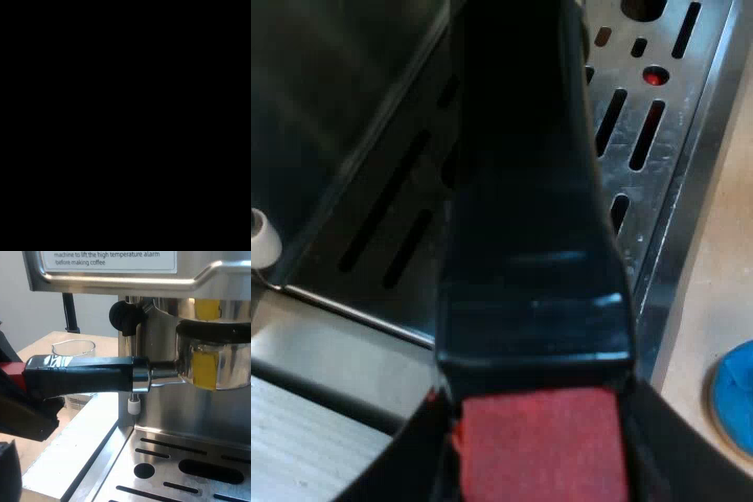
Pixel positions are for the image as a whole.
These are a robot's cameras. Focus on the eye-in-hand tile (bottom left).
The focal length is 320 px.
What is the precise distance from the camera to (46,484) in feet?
0.938

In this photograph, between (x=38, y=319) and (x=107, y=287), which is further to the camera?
(x=38, y=319)

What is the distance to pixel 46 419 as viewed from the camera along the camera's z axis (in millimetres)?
217

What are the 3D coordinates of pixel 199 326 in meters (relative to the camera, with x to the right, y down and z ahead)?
(0.050, -0.034, 0.215)

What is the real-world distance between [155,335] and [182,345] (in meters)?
0.081

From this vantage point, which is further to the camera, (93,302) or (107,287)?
(93,302)

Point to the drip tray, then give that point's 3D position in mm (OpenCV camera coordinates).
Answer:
[188,470], at (56, 84, 282)

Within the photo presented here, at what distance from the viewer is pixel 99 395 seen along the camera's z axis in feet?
1.350

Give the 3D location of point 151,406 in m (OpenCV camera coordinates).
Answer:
(0.027, 0.030, 0.322)

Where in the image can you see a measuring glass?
(73, 349)

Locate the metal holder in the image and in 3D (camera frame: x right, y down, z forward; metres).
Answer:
(229,363), at (0.064, -0.008, 0.193)

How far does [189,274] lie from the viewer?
14.3 cm

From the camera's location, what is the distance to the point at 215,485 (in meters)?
0.263

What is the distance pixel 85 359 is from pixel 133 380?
0.037m

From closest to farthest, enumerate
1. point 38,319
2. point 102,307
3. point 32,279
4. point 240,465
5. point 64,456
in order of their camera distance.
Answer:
1. point 32,279
2. point 240,465
3. point 64,456
4. point 102,307
5. point 38,319

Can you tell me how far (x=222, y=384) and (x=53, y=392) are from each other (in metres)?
0.111

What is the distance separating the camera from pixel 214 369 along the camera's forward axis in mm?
197

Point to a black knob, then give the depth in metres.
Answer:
[125,316], 0.275 metres

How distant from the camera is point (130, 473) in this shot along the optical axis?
28.1cm

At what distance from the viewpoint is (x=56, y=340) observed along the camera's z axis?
725mm

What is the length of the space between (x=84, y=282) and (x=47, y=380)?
0.251ft
